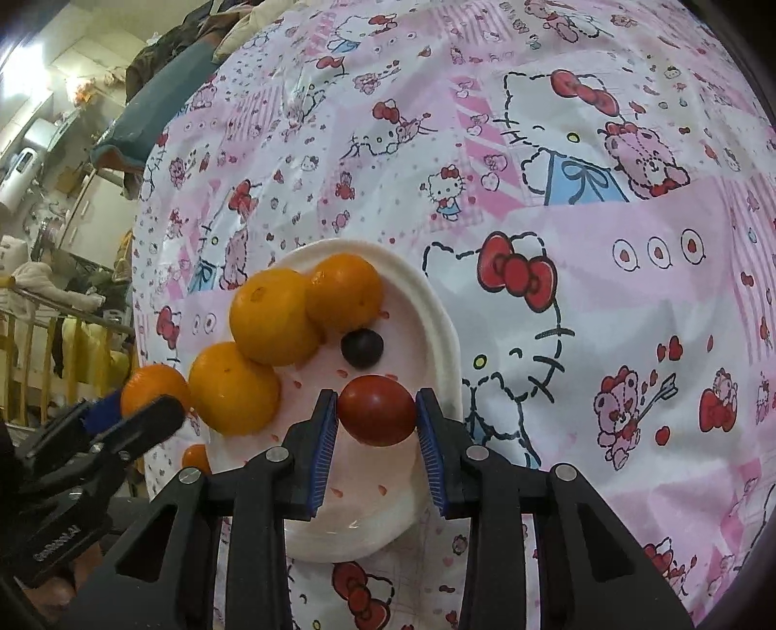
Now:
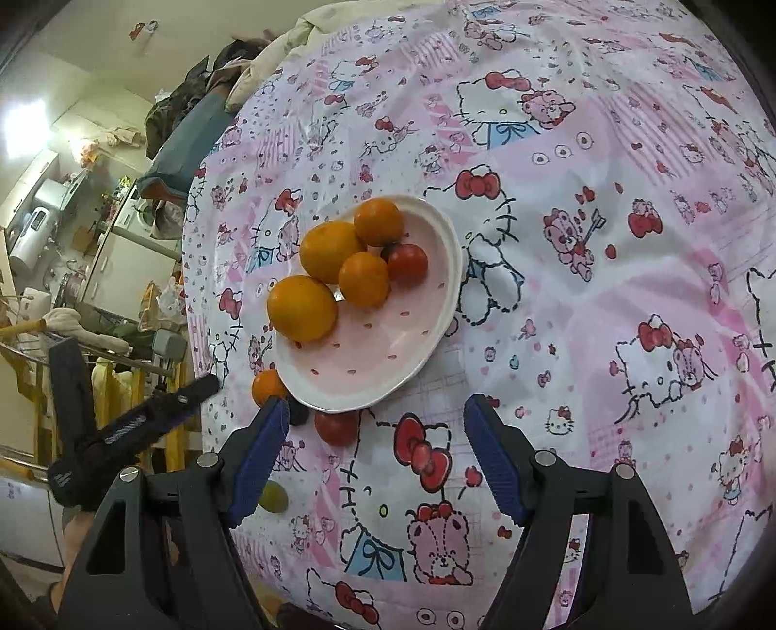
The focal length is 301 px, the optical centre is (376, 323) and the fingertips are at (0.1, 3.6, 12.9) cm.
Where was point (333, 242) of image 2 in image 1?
[272, 319]
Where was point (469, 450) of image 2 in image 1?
[410, 612]
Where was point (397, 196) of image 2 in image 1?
[378, 252]
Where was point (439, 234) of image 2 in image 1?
[431, 344]
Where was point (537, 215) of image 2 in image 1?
[597, 372]
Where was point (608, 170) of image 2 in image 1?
[712, 316]
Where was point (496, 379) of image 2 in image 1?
[459, 575]
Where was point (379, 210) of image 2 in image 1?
[347, 275]
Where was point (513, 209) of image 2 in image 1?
[565, 350]
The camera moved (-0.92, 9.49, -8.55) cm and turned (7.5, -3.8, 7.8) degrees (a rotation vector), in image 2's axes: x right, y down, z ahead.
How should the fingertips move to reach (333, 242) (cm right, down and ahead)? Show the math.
Same point in image 1: (272, 319)
Lens distortion: small
With the camera's turn undone = (272, 319) rotated by (-7.5, 3.8, -7.8) degrees = (296, 371)
Disparity in y = 371 − 242 = 129 px
Pixels from centre = 371 − 323 = 48 px
Depth = (focal length × move down − pixels from centre × move ahead) / disparity = (301 × 9.49 − 48 × (-8.55)) / 129 = (2856.49 − (-410.4)) / 129 = 3266.89 / 129 = 25.3 cm
Right of the camera ≈ -3.7 cm
Down from the camera ≈ -7.0 cm
Offset = (right, down, depth) − fingertips = (-3.7, -7.0, 25.3) − (0.1, 3.6, 12.9) = (-3.8, -10.6, 12.4) cm
Is that point where the fingertips would close? no
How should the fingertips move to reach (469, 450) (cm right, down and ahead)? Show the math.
Same point in image 1: (410, 612)
Lens distortion: too large to triangulate
Estimated depth ≈ 17.2 cm
Right of the camera ≈ 5.9 cm
Down from the camera ≈ 8.1 cm
Offset = (right, down, depth) − fingertips = (5.9, 8.1, 17.2) − (0.1, 3.6, 12.9) = (5.8, 4.5, 4.3) cm
Is that point where the fingertips would close? no
